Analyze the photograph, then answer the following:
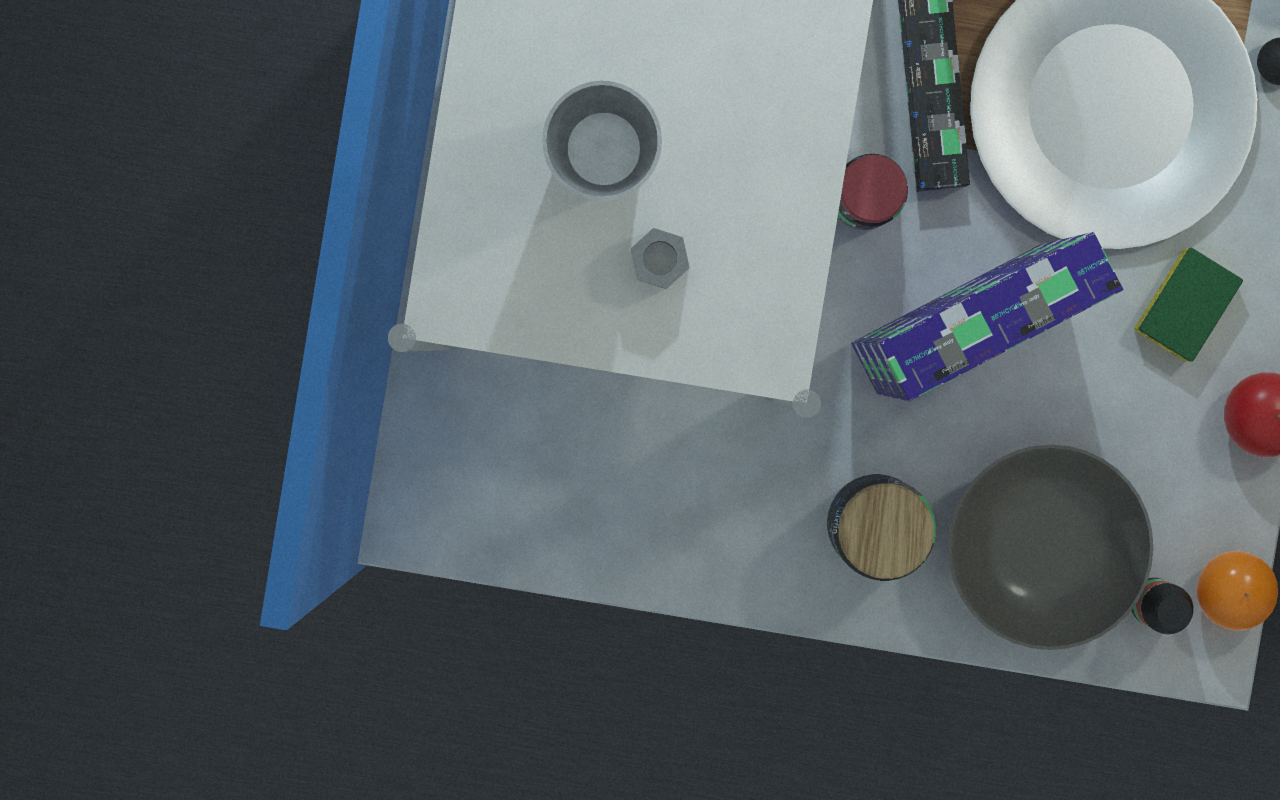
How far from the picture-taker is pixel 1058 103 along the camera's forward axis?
2333mm

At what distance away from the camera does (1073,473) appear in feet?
7.626

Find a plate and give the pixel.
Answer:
(1113, 114)

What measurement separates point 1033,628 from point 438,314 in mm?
724

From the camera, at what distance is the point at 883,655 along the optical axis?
3.100 metres

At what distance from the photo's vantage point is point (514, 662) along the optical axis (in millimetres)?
3101

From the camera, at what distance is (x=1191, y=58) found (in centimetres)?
232.9

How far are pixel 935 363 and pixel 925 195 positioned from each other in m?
0.323

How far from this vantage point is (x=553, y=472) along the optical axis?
2346mm

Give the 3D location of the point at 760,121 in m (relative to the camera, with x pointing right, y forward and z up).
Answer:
(0.087, 1.862, 0.200)

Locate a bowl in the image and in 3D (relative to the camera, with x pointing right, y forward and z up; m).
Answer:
[1050,547], at (0.371, 2.343, -0.133)

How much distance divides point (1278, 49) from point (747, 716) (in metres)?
1.147

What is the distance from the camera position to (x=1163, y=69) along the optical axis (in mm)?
2333

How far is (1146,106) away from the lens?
2333mm

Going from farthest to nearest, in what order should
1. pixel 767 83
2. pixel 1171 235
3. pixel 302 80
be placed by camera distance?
pixel 302 80 > pixel 1171 235 > pixel 767 83

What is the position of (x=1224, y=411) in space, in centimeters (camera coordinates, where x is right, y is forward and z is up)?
(52.2, 231.1, -1.0)

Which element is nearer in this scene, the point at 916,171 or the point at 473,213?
the point at 473,213

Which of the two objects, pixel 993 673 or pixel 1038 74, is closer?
pixel 1038 74

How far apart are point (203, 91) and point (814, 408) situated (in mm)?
1430
